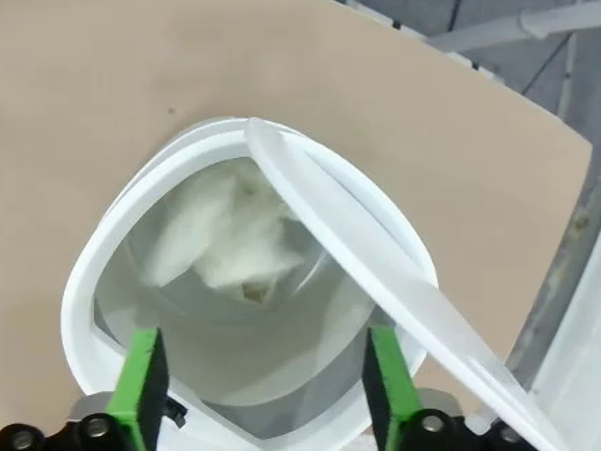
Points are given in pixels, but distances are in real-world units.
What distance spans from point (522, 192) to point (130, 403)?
0.317 m

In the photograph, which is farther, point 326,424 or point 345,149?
point 345,149

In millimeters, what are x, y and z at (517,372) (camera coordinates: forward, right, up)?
(1416, 681, -461)

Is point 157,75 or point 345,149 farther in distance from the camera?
point 345,149

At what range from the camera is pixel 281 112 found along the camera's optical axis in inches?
11.46

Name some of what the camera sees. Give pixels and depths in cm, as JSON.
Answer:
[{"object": "crumpled white paper", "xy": [232, 245], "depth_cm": 24.4}, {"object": "round white bin", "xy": [91, 305], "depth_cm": 16.6}]

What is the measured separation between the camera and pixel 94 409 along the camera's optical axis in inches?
4.08

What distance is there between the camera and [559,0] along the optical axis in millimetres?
1254

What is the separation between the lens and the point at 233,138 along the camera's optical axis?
0.155 m

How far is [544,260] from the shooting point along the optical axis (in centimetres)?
36.1

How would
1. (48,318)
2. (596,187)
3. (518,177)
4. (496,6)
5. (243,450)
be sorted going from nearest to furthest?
(243,450), (48,318), (518,177), (496,6), (596,187)

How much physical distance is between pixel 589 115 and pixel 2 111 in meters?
1.582

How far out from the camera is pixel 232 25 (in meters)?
0.272

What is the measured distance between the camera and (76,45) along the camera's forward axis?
0.837ft

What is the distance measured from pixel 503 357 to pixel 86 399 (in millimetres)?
350

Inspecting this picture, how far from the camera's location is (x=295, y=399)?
0.207 m

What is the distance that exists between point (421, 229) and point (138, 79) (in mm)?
205

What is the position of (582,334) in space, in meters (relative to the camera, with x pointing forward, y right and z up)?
(1.297, 0.844, -0.323)
